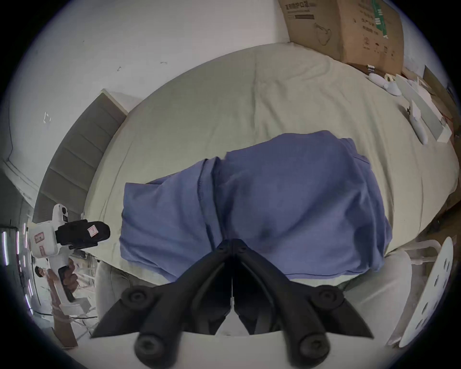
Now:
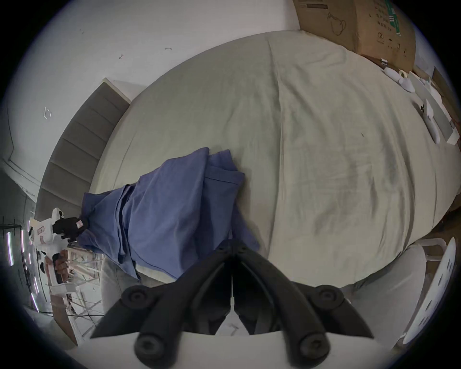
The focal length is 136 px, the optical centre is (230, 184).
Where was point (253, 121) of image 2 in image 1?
[230, 139]
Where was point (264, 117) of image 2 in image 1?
[239, 134]
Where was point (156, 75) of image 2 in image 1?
[152, 88]
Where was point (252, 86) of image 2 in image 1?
[233, 104]
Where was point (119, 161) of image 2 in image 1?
[115, 172]
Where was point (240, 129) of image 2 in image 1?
[218, 147]
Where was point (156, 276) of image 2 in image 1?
[146, 276]
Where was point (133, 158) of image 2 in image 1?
[127, 170]
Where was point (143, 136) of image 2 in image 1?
[138, 150]
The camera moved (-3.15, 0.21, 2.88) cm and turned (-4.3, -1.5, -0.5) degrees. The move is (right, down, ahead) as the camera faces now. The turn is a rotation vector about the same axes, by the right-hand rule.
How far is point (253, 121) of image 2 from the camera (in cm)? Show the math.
In image 1: (230, 139)
Lens distortion: too large to triangulate
Depth by eye ≈ 20.8 cm
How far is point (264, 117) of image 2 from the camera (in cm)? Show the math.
In image 1: (239, 134)
Lens distortion: too large to triangulate
Depth by eye ≈ 20.3 cm
